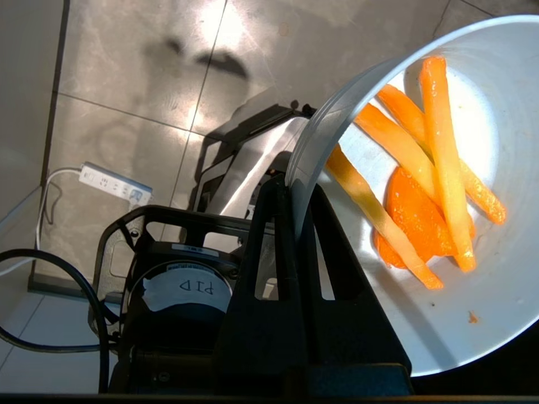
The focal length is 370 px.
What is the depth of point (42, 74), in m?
0.82
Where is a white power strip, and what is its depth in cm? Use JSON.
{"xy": [97, 177], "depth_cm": 108.6}
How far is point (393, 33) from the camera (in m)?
1.06
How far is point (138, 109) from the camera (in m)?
1.05
